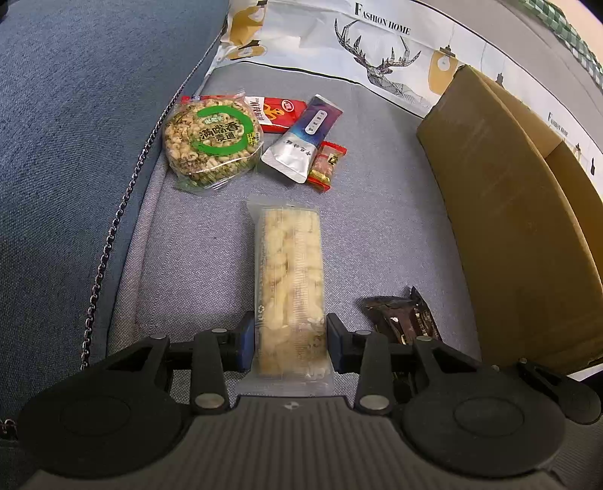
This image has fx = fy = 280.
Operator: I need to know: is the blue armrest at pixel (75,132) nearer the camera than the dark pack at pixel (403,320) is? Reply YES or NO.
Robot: YES.
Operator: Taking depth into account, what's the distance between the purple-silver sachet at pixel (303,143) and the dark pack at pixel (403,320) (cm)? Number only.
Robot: 16.8
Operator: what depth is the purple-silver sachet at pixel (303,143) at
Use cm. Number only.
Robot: 23.7
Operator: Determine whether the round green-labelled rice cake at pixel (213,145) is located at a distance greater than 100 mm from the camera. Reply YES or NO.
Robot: YES.
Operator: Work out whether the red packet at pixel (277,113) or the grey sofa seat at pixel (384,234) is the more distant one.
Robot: red packet
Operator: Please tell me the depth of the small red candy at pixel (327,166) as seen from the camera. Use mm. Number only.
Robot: 238
